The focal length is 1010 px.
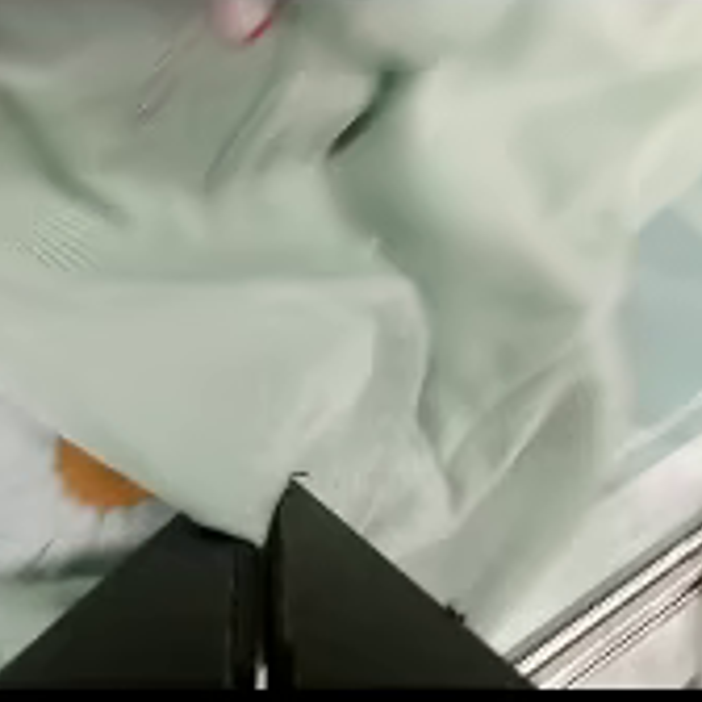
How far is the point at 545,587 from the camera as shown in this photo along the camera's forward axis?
400 millimetres

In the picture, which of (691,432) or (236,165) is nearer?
(236,165)

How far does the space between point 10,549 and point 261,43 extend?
13.5 centimetres

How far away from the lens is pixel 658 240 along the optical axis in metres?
0.350

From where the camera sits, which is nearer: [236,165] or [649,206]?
[236,165]

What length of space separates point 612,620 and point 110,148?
32.1 cm

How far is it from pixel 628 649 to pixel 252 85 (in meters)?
0.335

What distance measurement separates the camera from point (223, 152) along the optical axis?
23.0 centimetres

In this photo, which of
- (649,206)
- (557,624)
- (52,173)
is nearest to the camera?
(52,173)

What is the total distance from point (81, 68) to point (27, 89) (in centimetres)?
1.2

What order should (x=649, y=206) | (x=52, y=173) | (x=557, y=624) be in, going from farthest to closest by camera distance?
1. (x=557, y=624)
2. (x=649, y=206)
3. (x=52, y=173)

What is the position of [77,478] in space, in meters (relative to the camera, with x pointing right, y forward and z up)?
(-0.068, 0.246, -0.032)

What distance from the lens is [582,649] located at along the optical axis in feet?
1.424

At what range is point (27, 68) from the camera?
196mm

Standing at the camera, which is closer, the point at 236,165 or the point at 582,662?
the point at 236,165

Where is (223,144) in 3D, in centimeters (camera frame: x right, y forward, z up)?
(-2.9, 23.0, 4.8)

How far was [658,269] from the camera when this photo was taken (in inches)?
14.04

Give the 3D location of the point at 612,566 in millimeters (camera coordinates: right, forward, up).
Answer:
(108, 426, -90)

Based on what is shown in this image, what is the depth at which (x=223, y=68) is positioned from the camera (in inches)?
8.71

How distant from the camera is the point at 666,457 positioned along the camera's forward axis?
1.363 ft

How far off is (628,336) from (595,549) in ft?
0.323

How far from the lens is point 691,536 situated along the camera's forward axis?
1.490 feet
